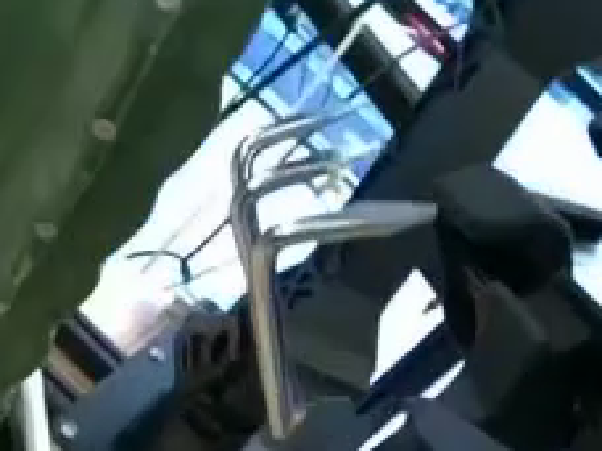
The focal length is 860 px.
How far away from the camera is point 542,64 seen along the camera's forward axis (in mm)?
414

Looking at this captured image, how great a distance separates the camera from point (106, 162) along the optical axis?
0.642 ft

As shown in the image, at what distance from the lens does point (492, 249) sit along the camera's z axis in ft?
0.766

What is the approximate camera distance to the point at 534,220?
0.231 meters

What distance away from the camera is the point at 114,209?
21.3cm

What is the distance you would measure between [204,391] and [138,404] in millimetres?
78

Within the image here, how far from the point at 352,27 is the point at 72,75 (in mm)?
875

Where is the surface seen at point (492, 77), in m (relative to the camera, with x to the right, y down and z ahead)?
(0.092, -0.070, 0.416)

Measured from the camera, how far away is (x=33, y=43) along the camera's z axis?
190 millimetres

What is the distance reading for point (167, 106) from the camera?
0.197 metres

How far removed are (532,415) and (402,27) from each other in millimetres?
882

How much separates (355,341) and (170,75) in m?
0.282

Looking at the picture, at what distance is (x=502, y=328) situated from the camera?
20.1 centimetres

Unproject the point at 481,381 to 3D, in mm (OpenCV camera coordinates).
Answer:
(42, 37, 199)

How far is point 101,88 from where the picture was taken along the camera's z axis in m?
0.186

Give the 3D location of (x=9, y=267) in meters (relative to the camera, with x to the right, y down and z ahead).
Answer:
(-0.073, 0.011, 0.211)

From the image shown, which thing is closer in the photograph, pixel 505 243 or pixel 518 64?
pixel 505 243

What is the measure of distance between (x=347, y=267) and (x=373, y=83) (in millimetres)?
596

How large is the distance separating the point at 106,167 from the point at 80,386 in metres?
0.363
